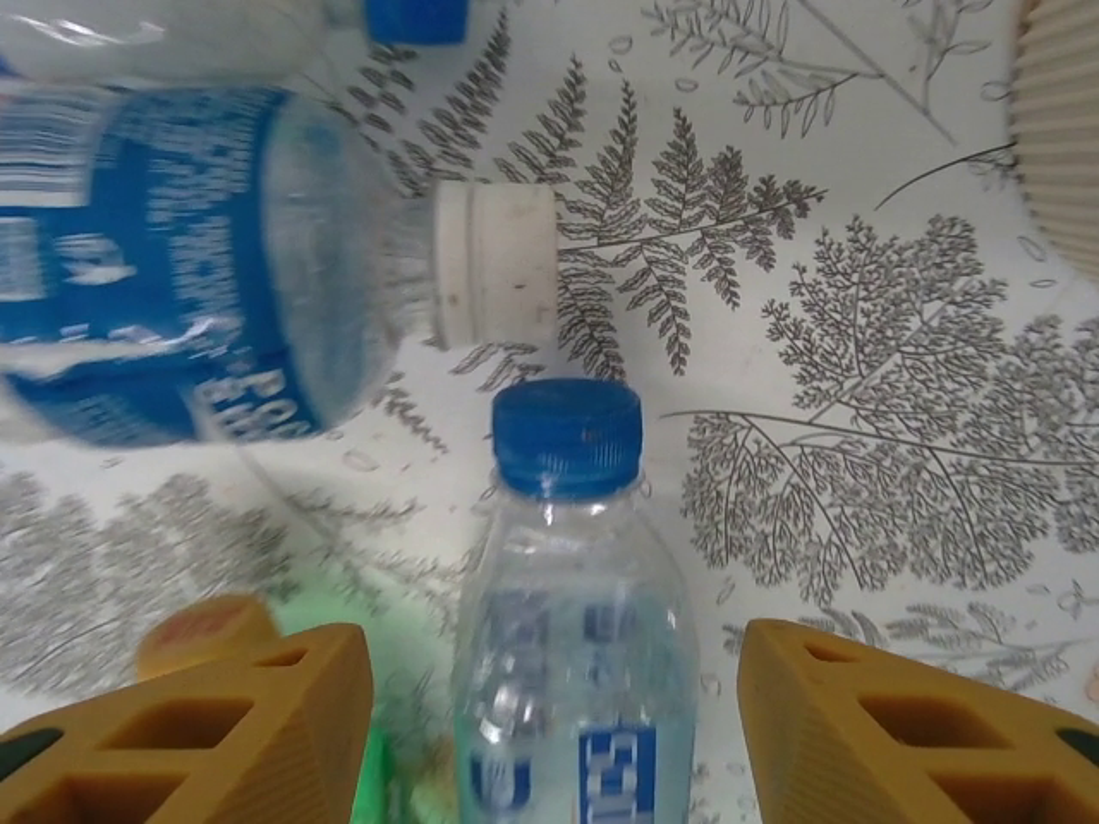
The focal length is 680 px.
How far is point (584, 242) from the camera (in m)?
0.160
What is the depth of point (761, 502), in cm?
18.3
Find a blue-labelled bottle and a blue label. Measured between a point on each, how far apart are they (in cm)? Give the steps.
Blue-labelled bottle: at (218, 273), depth: about 9.7 cm
Blue label: at (615, 756), depth: about 13.8 cm
Gap in the image plane: about 10.9 cm
Depth gap = 13.8 - 9.7 = 4.1 cm
Total distance = sqrt(gap in the image plane^2 + depth gap^2) = sqrt(10.9^2 + 4.1^2) = 11.6 cm
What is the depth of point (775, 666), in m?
0.081
